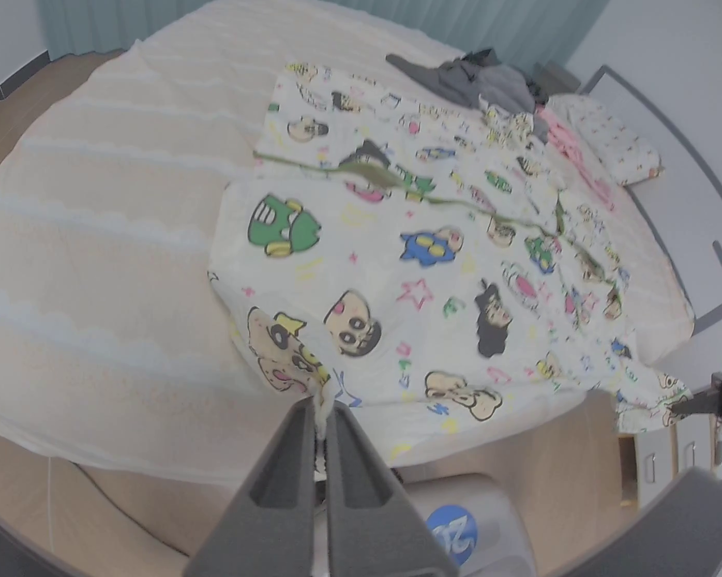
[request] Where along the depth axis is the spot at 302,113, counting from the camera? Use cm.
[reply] 25.4 cm
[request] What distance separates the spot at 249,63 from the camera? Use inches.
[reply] 11.1 in
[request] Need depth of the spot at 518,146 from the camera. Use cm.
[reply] 43.7 cm
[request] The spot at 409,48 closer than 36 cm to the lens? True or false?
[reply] false
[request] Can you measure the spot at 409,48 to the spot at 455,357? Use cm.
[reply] 82.6 cm
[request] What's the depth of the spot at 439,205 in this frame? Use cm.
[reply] 24.9 cm
